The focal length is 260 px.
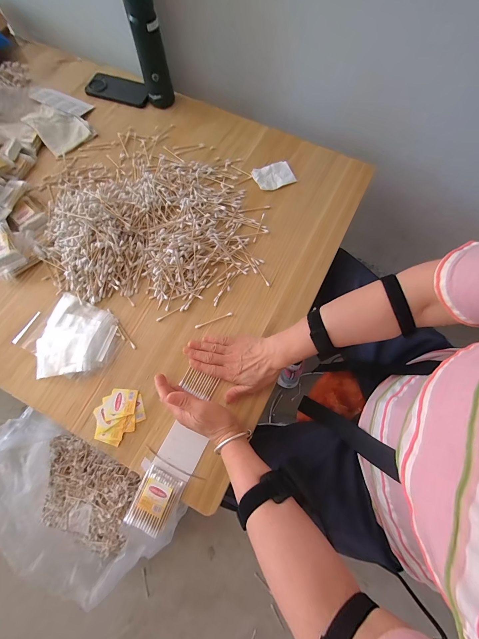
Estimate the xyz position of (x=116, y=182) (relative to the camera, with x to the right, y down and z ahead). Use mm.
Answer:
(-261, -292, 562)

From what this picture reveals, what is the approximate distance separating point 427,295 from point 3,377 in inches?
24.94

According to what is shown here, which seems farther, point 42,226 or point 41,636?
point 41,636

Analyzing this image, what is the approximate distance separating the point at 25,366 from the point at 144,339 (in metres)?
0.20

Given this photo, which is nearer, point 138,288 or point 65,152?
point 138,288

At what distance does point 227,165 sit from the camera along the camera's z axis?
1.901 ft

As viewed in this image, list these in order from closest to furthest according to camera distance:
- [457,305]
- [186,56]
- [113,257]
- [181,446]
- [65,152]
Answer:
[457,305] → [181,446] → [113,257] → [65,152] → [186,56]

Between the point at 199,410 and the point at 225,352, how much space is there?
11.7 cm

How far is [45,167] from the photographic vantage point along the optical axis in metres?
0.59

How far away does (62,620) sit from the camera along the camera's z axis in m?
0.92

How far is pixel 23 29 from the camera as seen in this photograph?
0.70 m

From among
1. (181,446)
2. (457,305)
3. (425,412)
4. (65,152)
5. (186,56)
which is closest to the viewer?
(425,412)

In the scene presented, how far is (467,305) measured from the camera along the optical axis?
0.841 ft

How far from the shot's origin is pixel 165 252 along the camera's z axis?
0.48 m

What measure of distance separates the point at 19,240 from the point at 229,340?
441 millimetres

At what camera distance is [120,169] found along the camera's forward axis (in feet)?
1.90

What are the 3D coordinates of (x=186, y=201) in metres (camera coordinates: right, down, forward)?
(-0.106, -0.236, 0.530)

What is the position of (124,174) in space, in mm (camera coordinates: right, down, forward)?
(-251, -316, 579)

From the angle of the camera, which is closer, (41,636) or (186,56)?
(186,56)

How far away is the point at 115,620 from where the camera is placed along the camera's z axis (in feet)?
2.79

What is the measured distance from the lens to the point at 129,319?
1.577 feet

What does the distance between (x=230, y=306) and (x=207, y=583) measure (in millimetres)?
881

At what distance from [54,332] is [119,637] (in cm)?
105.3
